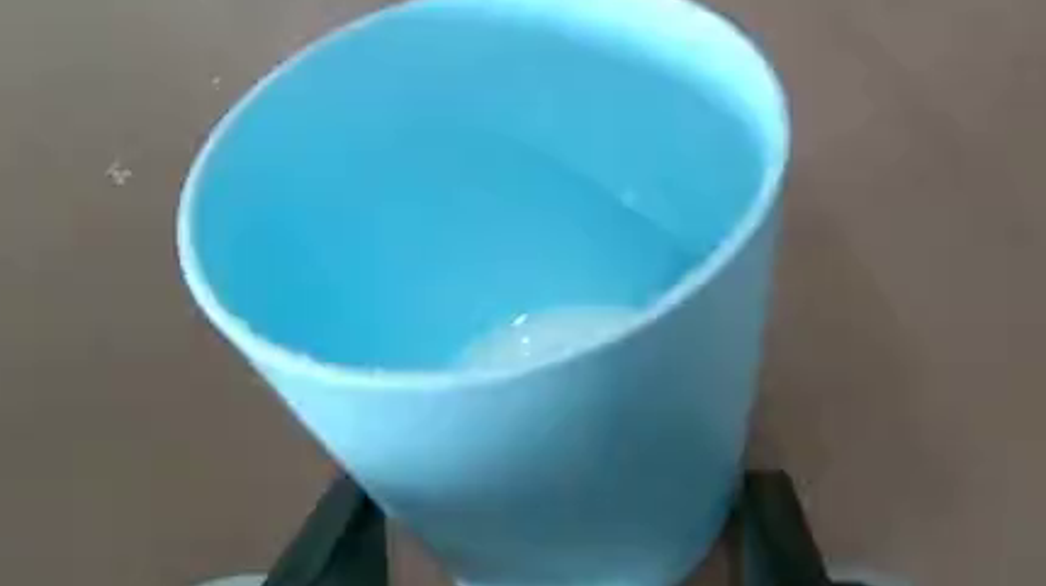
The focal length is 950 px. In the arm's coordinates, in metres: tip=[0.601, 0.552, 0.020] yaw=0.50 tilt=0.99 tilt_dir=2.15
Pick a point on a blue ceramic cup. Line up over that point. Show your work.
Blue ceramic cup: at (490, 280)
Going straight down, the gripper lands at: (581, 540)
Gap right in the picture ≈ -0.013 m
Gap up in the picture ≈ 0.034 m
Picture right, in the arm's axes = (cos(yaw), sin(yaw)) = (cos(0.50), sin(0.50)) = (0.878, 0.479)
Picture up, in the arm's axes = (-sin(yaw), cos(yaw)) = (-0.479, 0.878)
Move = gap right × picture right + gap up × picture up = -0.013 × (0.878, 0.479) + 0.034 × (-0.479, 0.878) = (-0.028, 0.024) m
Target = tip + move = (0.601, 0.552) + (-0.028, 0.024) = (0.573, 0.576) m
Length of the move = √((-0.028)² + 0.024²) = 0.037 m
Lined up before the move (within 0.02 m)? 0.037 ≥ 0.02, so no
